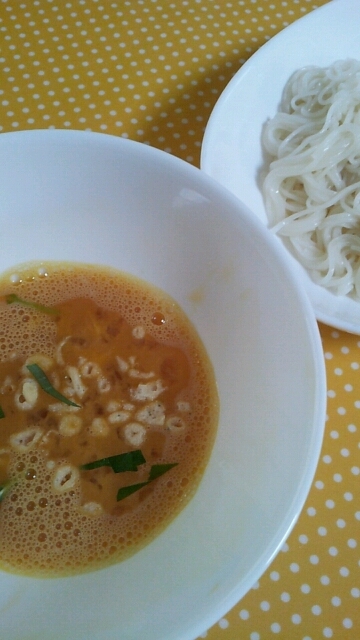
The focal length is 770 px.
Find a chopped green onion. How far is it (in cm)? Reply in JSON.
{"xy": [118, 462], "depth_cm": 29.8}
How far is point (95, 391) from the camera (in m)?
0.315
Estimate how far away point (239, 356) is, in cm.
30.2
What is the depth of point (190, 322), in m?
0.330
